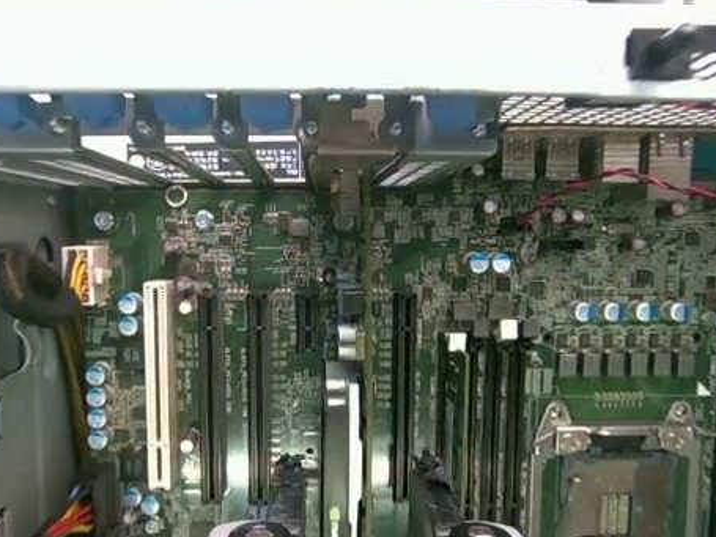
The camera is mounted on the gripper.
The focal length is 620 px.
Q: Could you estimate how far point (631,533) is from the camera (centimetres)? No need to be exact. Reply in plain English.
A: Looking through the camera, point (631,533) is about 27cm away.
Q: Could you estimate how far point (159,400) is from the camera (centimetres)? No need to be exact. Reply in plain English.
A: Looking through the camera, point (159,400) is about 25cm away.
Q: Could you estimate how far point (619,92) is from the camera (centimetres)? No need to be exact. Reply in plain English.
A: Looking through the camera, point (619,92) is about 12cm away.
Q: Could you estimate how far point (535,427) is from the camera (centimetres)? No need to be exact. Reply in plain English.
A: Looking through the camera, point (535,427) is about 27cm away.
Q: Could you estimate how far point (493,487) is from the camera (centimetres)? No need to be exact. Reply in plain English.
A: Looking through the camera, point (493,487) is about 27cm away.
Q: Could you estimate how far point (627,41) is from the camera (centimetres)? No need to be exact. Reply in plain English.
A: Looking through the camera, point (627,41) is about 11cm away.
